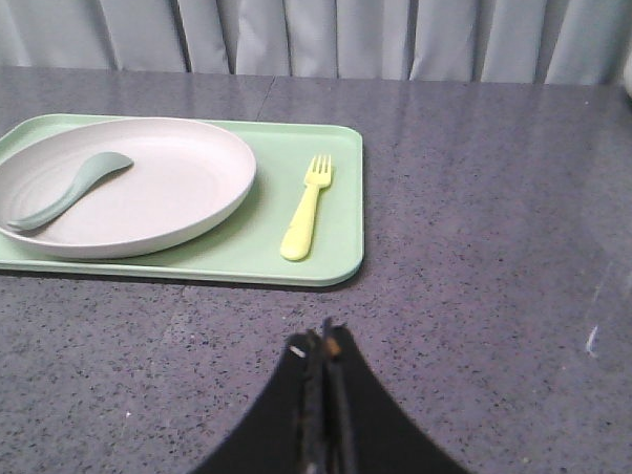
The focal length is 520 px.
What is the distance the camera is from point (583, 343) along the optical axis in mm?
336

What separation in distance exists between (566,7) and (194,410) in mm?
673

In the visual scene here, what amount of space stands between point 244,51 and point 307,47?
91 millimetres

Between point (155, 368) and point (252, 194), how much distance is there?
20.5 centimetres

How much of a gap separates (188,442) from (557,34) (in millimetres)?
685

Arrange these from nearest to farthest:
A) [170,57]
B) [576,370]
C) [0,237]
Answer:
1. [576,370]
2. [0,237]
3. [170,57]

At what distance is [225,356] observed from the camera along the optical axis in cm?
32.4

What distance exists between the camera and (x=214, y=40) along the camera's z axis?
28.88 inches

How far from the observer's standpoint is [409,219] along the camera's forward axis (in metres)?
0.449

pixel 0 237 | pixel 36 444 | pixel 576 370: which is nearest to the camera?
pixel 36 444

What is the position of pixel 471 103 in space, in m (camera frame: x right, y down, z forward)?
(0.201, -0.173, 0.671)

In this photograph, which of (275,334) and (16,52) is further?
(16,52)

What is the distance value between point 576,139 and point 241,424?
1.979 ft

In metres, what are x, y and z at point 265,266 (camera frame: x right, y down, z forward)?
(-0.039, 0.023, 0.391)

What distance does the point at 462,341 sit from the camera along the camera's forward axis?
336 mm

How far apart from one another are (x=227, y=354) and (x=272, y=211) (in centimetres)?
16.2

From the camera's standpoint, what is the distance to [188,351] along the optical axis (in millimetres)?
326

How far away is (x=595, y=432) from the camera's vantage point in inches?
11.18

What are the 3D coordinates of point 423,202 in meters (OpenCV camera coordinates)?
(0.098, -0.031, 0.472)

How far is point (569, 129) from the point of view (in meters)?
0.606

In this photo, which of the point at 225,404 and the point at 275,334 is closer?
the point at 225,404

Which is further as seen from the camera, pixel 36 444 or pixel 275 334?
pixel 275 334

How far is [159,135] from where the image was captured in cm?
53.9
